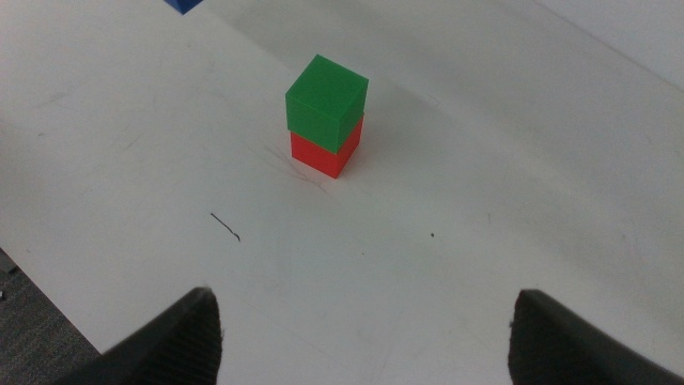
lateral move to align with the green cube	left 1.9 cm
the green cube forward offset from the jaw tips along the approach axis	29.3 cm
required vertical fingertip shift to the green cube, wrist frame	up 1.3 cm
